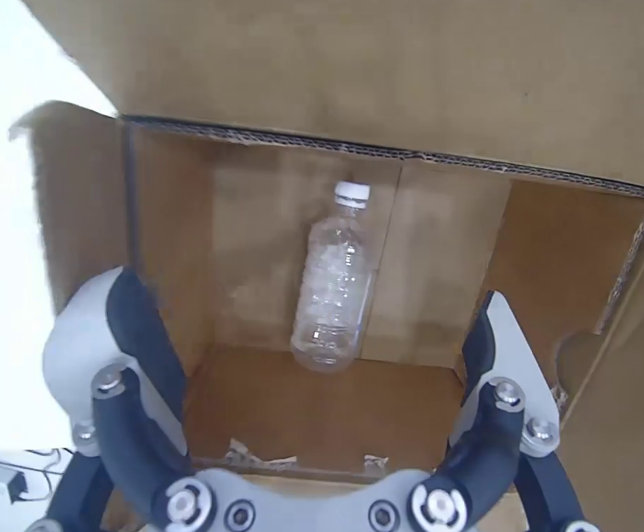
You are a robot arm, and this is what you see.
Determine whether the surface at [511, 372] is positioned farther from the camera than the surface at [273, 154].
No.
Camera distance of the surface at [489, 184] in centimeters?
I'd estimate 32.6 cm.
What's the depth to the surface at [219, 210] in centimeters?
The depth is 33.0 cm.
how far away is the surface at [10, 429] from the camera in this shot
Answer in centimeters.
Looks like 42.6 cm.
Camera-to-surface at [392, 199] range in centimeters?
The camera is 32.8 cm from the surface at [392, 199].
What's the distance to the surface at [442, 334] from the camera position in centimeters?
Approximately 37.8 cm.
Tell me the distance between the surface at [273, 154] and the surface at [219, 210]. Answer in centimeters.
Estimated: 7.6 cm.
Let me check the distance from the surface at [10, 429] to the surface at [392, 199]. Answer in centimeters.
~58.6 cm
